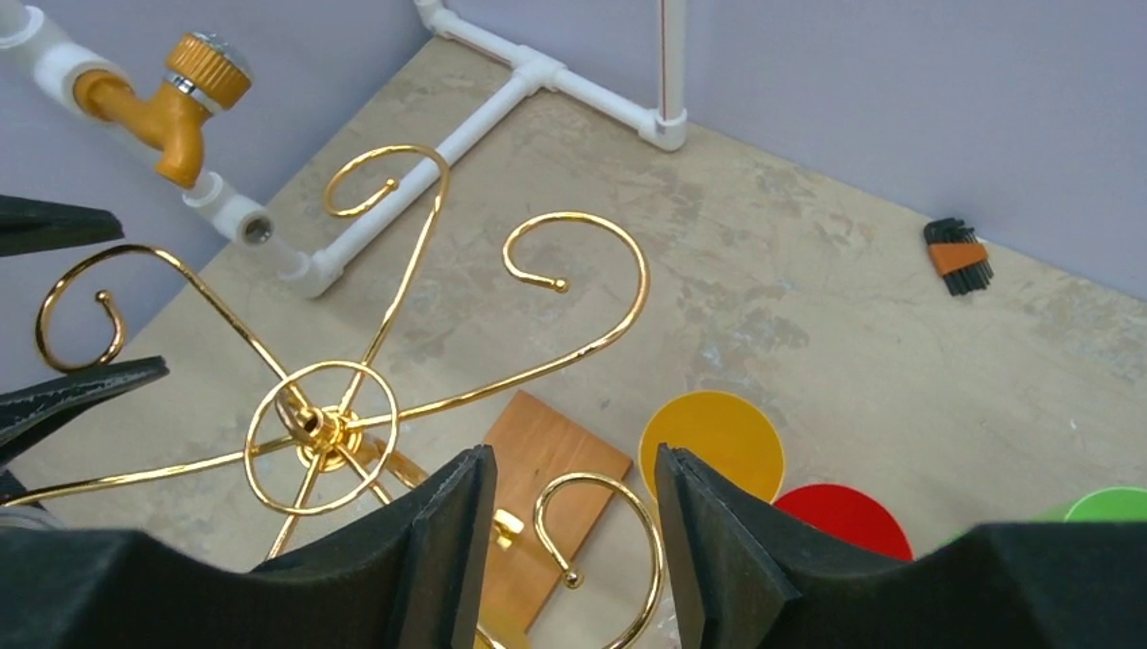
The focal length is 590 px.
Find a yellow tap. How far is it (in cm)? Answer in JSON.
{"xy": [204, 84], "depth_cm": 32.1}
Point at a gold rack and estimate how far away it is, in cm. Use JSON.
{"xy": [332, 440], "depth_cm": 19.6}
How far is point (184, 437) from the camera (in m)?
0.568
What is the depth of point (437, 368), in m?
0.568
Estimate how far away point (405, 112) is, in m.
0.721
